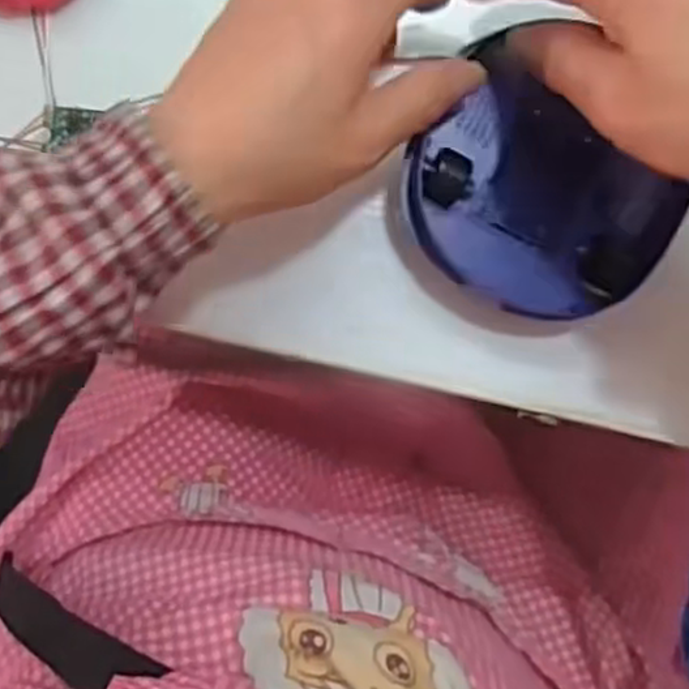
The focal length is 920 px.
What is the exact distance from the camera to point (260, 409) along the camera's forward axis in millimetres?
543

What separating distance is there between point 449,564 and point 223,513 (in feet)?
0.412

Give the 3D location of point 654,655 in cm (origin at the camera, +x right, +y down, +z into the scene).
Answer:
(16.5, 16.6, 53.9)

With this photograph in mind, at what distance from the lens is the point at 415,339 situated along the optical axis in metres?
0.394

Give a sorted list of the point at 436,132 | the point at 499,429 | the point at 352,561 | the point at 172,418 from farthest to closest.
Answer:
1. the point at 499,429
2. the point at 172,418
3. the point at 352,561
4. the point at 436,132

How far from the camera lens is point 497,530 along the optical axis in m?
0.564

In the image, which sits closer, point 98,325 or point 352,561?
point 98,325

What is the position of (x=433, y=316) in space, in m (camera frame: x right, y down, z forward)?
(0.037, -0.013, 0.396)

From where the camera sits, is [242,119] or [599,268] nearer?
[242,119]

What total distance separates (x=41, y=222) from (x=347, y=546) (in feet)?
0.876

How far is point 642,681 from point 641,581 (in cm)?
5.8

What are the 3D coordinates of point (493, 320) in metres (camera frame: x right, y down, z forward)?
(0.057, -0.010, 0.369)

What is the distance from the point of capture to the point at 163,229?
0.278 m

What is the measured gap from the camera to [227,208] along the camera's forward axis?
0.285 metres

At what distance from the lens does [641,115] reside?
275mm

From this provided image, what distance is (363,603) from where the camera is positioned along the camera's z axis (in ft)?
1.353

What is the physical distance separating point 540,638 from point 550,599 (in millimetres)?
21

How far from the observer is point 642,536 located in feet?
1.873

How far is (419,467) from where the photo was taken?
58.3 cm

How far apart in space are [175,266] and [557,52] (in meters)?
0.145

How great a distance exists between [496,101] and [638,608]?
1.056 ft

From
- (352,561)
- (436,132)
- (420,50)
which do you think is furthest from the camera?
(352,561)
